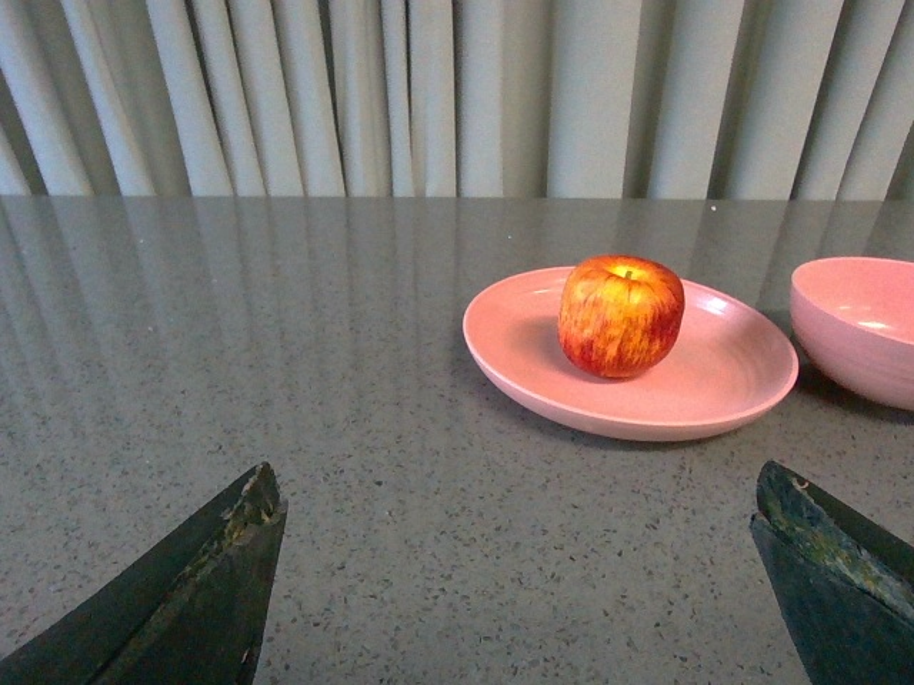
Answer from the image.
Should a planner that only sees the right half of the picture be able to grasp the apple? Answer: yes
If the apple slid sideways at a constant speed, which way, left or right, would get it out of the photo sooner? Answer: right
On a centred gripper, which side is a bumper pad against the plate at (731, 364) least needed, right or left? Answer: left
